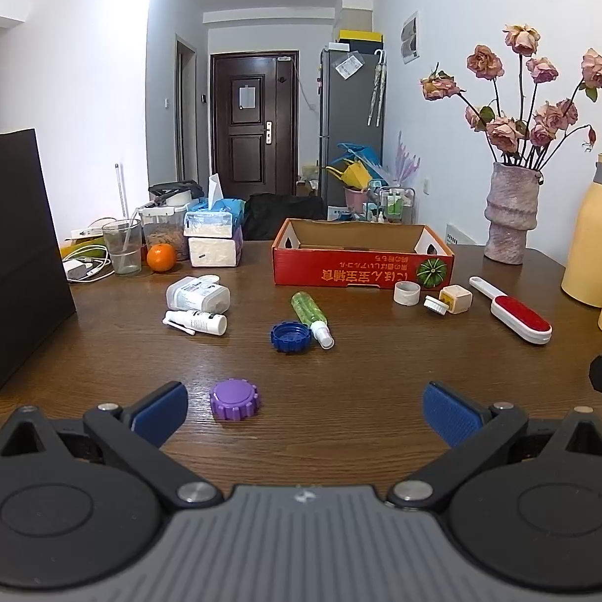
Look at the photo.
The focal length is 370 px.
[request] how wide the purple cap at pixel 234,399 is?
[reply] 5.3 centimetres.
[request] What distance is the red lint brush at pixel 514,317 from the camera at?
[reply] 51.2 centimetres.
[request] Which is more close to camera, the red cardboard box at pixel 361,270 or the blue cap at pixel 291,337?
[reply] The blue cap.
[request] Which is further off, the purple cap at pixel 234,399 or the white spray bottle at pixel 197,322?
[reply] The white spray bottle.
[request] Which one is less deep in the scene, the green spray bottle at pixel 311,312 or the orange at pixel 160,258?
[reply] The green spray bottle.
